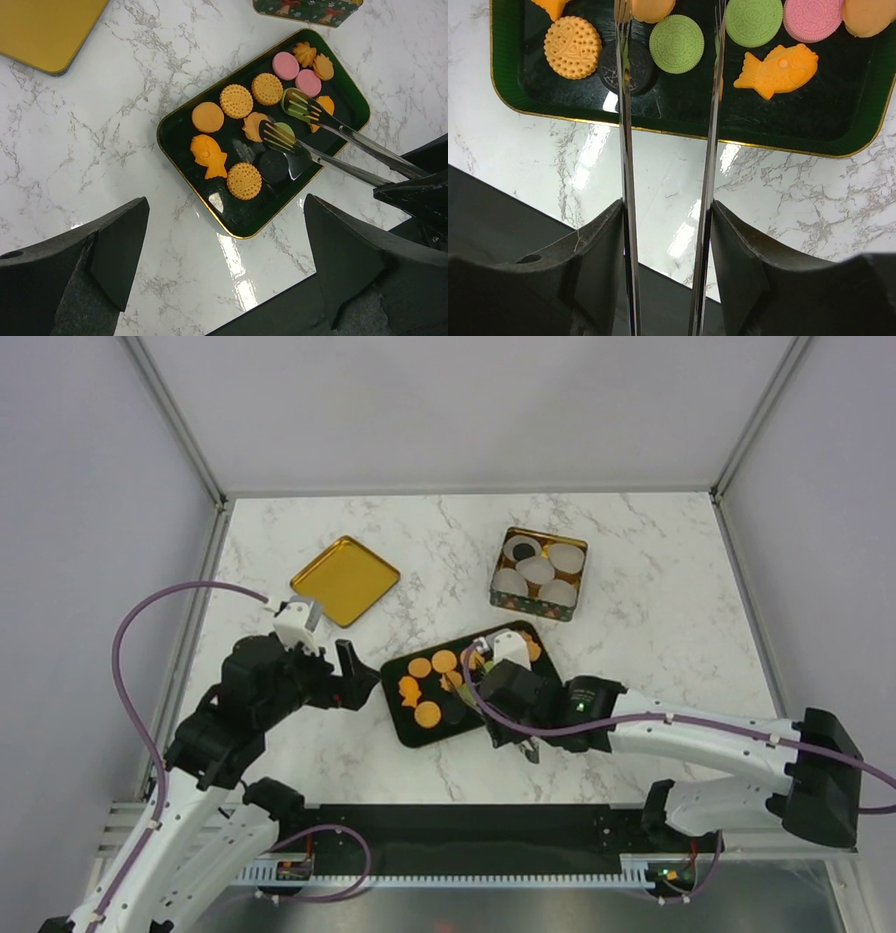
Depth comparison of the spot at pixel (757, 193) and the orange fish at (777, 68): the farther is the spot at pixel (757, 193).
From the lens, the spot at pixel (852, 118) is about 0.225 m away.
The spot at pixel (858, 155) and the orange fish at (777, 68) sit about 0.108 m from each other.
